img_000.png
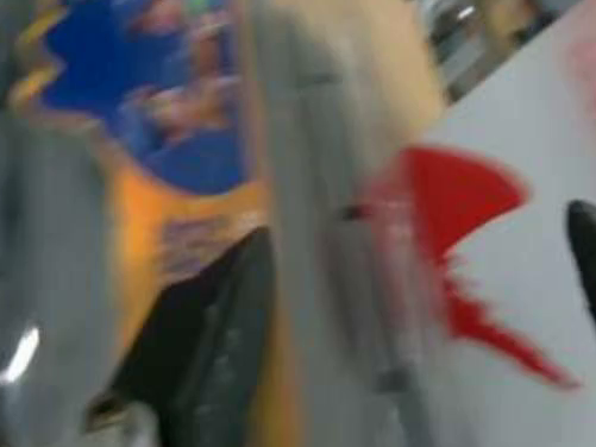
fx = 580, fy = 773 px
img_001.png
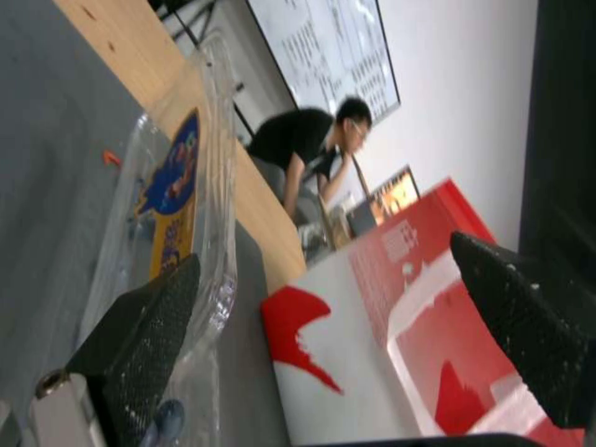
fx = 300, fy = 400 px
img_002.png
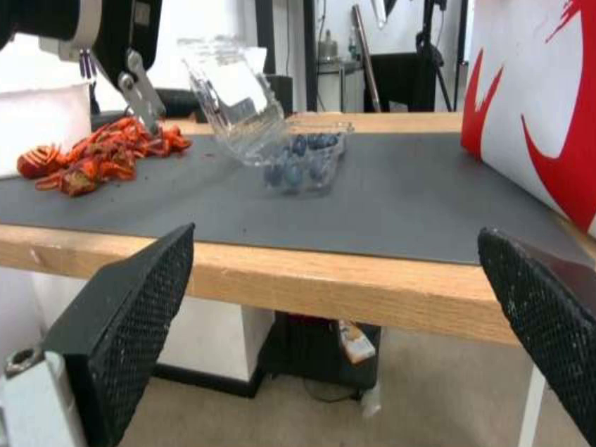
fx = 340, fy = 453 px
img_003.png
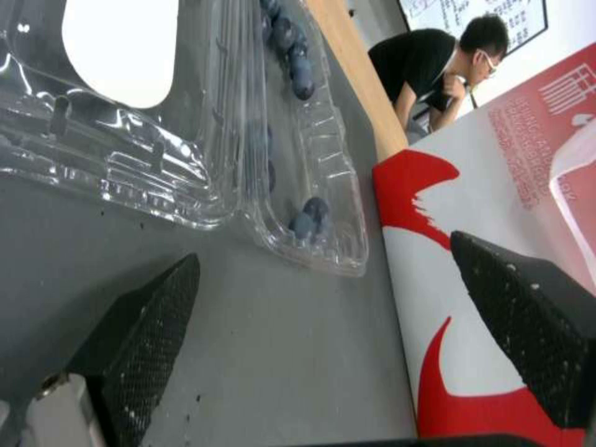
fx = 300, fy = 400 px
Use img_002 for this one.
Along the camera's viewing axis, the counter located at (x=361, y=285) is 20.8 centimetres out.
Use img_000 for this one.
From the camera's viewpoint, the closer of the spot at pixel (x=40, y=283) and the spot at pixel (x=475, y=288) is the spot at pixel (x=40, y=283).
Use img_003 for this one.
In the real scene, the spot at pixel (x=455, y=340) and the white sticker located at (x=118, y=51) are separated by 30.0 centimetres, point to point.
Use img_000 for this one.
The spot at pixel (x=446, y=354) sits 30.4 centimetres from the camera.
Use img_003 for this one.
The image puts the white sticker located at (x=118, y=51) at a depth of 9.5 centimetres.
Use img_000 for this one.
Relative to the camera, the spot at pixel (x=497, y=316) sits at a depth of 28.5 centimetres.
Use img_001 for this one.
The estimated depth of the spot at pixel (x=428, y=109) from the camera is 311.1 centimetres.
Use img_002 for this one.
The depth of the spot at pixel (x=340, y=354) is 125.4 centimetres.
